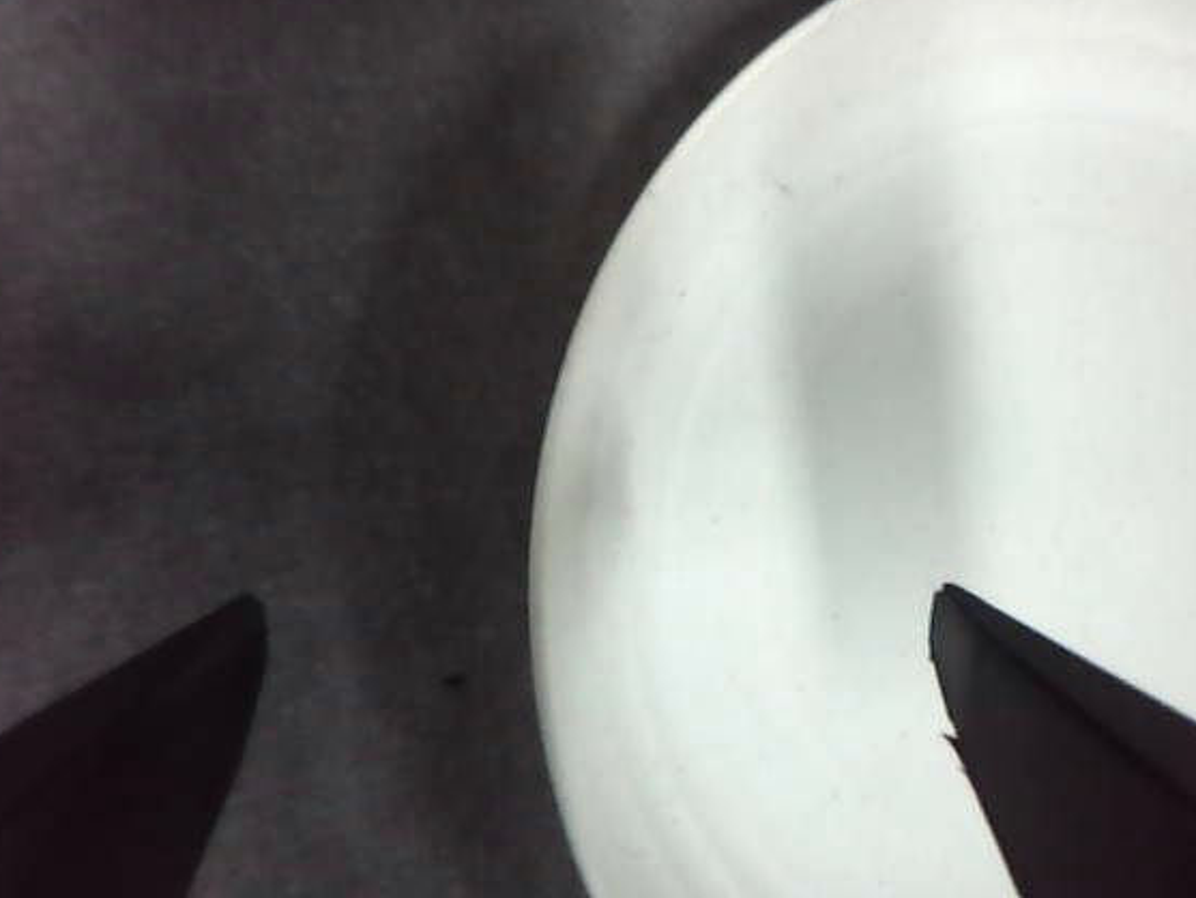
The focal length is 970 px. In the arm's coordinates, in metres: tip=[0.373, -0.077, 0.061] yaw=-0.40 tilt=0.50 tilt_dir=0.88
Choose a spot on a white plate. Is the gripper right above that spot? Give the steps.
White plate: at (926, 319)
Going straight down, the gripper lands at: (589, 603)
Gap right in the picture ≈ 0.062 m
Gap up in the picture ≈ 0.046 m
Picture right, in the arm's axes = (cos(yaw), sin(yaw)) = (cos(-0.40), sin(-0.40)) = (0.921, -0.389)
Picture up, in the arm's axes = (-sin(yaw), cos(yaw)) = (0.389, 0.921)
Move = gap right * picture right + gap up * picture up = 0.062 * (0.921, -0.389) + 0.046 * (0.389, 0.921) = (0.075, 0.018) m
New position = tip + move = (0.373, -0.077) + (0.075, 0.018) = (0.448, -0.059) m
Distance to move = sqrt(0.075^2 + 0.018^2) = 0.077 m
Lined up (within 0.02 m)? 0.077 >= 0.02, so no
